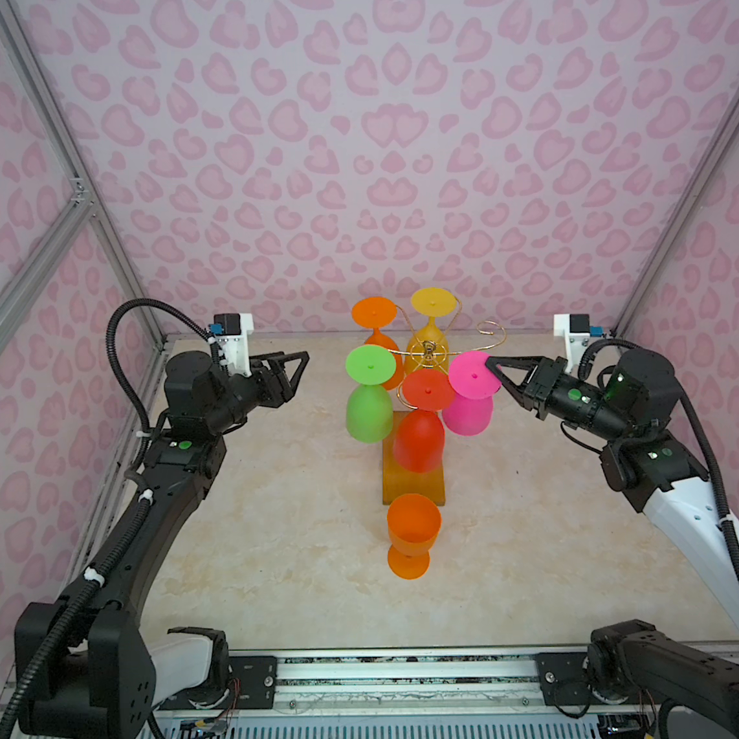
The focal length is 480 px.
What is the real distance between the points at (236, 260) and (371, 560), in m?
0.70
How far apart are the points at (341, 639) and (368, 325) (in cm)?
51.9
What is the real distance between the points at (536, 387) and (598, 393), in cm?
7.9
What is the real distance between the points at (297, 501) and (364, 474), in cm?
14.5
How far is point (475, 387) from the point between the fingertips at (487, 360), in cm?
4.7
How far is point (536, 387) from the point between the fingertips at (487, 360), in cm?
9.7
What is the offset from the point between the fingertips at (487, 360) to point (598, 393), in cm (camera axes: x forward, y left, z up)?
-8.0, -12.0, -4.4
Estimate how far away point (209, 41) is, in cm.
78.3
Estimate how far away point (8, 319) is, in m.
0.72
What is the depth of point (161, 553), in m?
0.50
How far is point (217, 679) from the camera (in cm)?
66.8
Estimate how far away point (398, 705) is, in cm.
73.2
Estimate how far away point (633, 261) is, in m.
1.11
